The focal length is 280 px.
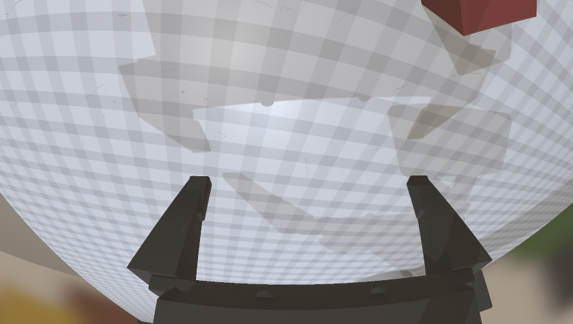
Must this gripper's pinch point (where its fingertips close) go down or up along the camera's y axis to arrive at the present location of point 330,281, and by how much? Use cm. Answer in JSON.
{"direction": "down", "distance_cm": 12.8}

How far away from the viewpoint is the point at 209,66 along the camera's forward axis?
95mm

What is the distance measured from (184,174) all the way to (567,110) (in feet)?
0.794

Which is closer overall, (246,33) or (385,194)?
(246,33)

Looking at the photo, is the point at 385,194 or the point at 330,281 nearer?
the point at 385,194

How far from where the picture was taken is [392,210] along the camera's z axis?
0.592ft

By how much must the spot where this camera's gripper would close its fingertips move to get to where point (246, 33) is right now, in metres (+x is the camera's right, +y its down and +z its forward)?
(-0.025, -0.052, -0.036)

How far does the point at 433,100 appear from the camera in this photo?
0.361 feet

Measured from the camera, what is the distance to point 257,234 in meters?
0.194

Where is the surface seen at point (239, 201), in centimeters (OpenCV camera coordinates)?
(-2.8, 2.3, 16.1)

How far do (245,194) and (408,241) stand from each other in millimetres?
161

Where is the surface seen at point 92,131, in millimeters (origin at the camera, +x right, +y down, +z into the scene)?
(-95, -15, 112)

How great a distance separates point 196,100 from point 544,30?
16.0cm

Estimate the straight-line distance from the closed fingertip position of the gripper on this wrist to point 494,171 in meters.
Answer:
0.137

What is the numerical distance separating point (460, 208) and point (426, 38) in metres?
0.157

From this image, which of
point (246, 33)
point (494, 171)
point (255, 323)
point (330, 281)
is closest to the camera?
point (255, 323)

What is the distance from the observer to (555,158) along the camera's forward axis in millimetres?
150

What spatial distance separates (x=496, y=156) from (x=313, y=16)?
0.148 metres

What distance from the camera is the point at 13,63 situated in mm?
76

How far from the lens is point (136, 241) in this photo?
202 millimetres

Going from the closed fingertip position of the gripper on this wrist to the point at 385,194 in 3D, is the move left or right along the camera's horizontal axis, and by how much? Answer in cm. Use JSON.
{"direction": "right", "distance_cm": 5.0}

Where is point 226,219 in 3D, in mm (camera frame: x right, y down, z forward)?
(-39, 37, 176)

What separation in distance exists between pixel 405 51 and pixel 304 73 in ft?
0.130

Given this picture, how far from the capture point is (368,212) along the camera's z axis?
0.179 m

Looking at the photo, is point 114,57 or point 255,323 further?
point 114,57

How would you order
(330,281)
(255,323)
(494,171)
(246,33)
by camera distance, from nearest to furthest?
(255,323) < (246,33) < (494,171) < (330,281)

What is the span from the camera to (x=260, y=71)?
9.8cm
